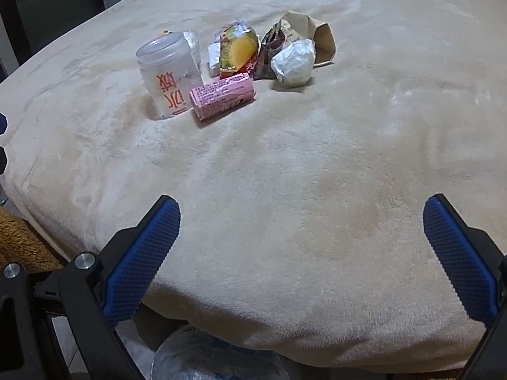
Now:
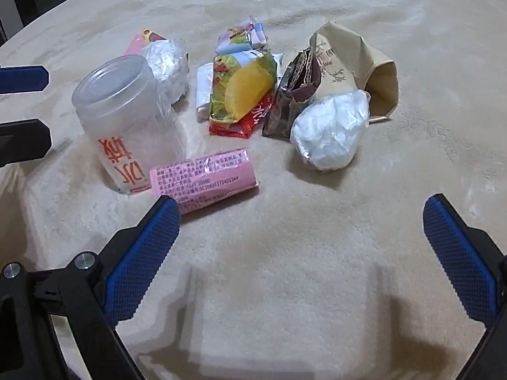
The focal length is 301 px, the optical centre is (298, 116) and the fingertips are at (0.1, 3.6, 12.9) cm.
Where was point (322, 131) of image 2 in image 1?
[288, 57]
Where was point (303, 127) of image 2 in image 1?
[277, 59]
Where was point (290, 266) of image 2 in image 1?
[277, 130]
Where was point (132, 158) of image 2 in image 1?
[177, 87]
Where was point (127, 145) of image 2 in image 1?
[175, 78]
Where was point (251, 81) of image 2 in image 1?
[244, 46]
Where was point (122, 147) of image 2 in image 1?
[172, 79]
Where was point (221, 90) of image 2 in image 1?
[226, 52]
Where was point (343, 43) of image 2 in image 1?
[297, 21]
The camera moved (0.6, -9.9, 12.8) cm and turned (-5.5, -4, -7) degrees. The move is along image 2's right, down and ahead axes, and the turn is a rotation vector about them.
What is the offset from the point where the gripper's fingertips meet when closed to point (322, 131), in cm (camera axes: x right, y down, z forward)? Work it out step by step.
Same point in image 1: (288, 57)
Lens distortion: small
Without the rotation = (288, 57) rotated by (5.5, 4, 7) degrees = (318, 27)
Disparity in y = 27 - 131 = -104 px
Pixels from centre = 27 - 116 = -89 px
Depth = (focal length * move down - pixels from centre * move ahead) / disparity = (301 * (-9.9) - (-89) * 12.8) / (-104) = (-2979.9 - (-1139.2)) / (-104) = -1840.7 / (-104) = 17.7 cm
Right of the camera = (x - centre x) * depth / focal length = (322 - 298) * 17.7 / 301 = 1.4 cm
Down from the camera = (y - centre y) * depth / focal length = (131 - 116) * 17.7 / 301 = 0.9 cm
Offset = (right, down, depth) - fingertips = (1.4, 0.9, 17.7) - (0.1, 3.6, 12.9) = (1.3, -2.7, 4.8) cm
Between the fingers? no
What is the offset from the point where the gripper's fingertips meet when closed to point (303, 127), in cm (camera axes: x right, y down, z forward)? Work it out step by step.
Same point in image 1: (277, 59)
Lens distortion: small
Without the rotation = (277, 59) rotated by (5.5, 4, 7) degrees = (307, 28)
Disparity in y = 28 - 127 = -99 px
Pixels from centre = 28 - 116 = -88 px
Depth = (focal length * move down - pixels from centre * move ahead) / disparity = (301 * (-9.9) - (-88) * 12.8) / (-99) = (-2979.9 - (-1126.4)) / (-99) = -1853.5 / (-99) = 18.7 cm
Right of the camera = (x - centre x) * depth / focal length = (303 - 298) * 18.7 / 301 = 0.3 cm
Down from the camera = (y - centre y) * depth / focal length = (127 - 116) * 18.7 / 301 = 0.7 cm
Offset = (right, down, depth) - fingertips = (0.3, 0.7, 18.7) - (0.1, 3.6, 12.9) = (0.2, -2.9, 5.8) cm
Between the fingers? no
